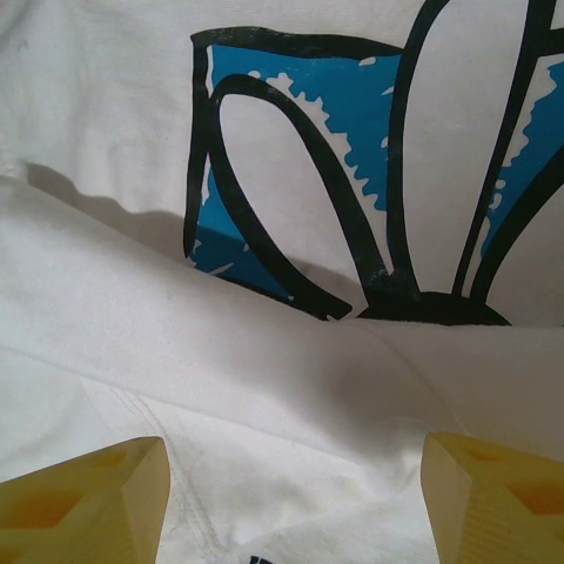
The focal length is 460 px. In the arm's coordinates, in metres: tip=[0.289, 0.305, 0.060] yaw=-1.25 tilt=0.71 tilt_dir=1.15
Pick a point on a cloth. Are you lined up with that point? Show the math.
Cloth: at (293, 435)
Where the gripper would land, going straight down: (351, 423)
Error right in the picture ≈ -0.016 m
Error up in the picture ≈ -0.005 m
Picture right, in the arm's axes = (cos(yaw), sin(yaw)) = (cos(-1.25), sin(-1.25)) = (0.315, -0.949)
Picture up, in the arm's axes = (-sin(yaw), cos(yaw)) = (0.949, 0.315)
Move = error right × picture right + error up × picture up = -0.016 × (0.315, -0.949) + (-0.005) × (0.949, 0.315) = (-0.010, 0.014) m
Goal = tip + move = (0.289, 0.305) + (-0.010, 0.014) = (0.279, 0.319) m
Distance to move = √((-0.010)² + 0.014²) = 0.017 m
Lined up (within 0.02 m)? 0.017 < 0.02, so yes
